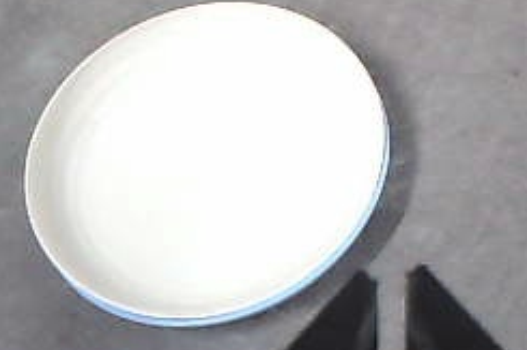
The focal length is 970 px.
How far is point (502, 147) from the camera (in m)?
0.546
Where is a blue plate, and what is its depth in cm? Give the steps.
Location: (375, 185)
Edge pixels: (42, 246), (373, 81)
Size in pixels = √((373 - 42)² + (246 - 81)²) = 370 px
Real size ≈ 20.2 cm
Distance from the camera = focal length × real size / size in pixels = 970 × 20.2 / 370 = 53.0 cm
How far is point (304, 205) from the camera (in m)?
0.531
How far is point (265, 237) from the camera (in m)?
0.522
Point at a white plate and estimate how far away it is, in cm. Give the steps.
Location: (205, 162)
Edge pixels: (47, 255), (367, 73)
Size in pixels = √((367 - 47)² + (255 - 73)²) = 368 px
Real size ≈ 20.0 cm
Distance from the camera = focal length × real size / size in pixels = 970 × 20.0 / 368 = 52.7 cm
